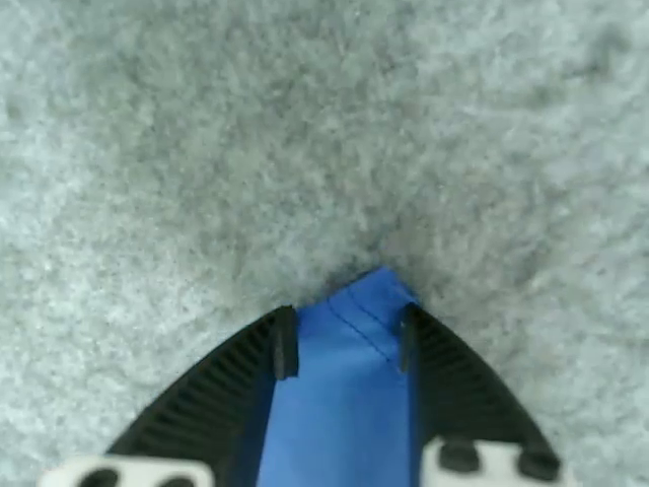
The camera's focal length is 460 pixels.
> Is pixel (466,49) out past 20 centimetres from the camera?
No.
> Is pixel (288,248) out past 8 centimetres from the camera?
Yes.
> Is pixel (506,284) out past 20 centimetres from the camera?
No.
> Is pixel (443,24) out past 5 centimetres from the camera?
Yes.
> Is pixel (137,137) out past 20 centimetres from the camera?
No.
